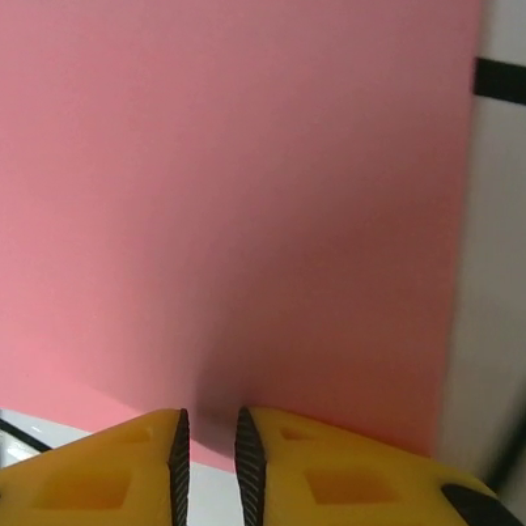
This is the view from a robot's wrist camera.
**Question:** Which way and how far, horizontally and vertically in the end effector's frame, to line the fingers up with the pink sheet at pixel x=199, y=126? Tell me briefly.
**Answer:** You'd move 0.3 cm to the left and 5.4 cm up.

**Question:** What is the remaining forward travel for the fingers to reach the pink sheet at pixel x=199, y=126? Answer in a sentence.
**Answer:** The pink sheet at pixel x=199, y=126 lies ahead of the gripper tips, along the gripper axis, by 0.7 cm.

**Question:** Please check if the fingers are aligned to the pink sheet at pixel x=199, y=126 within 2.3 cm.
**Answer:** No

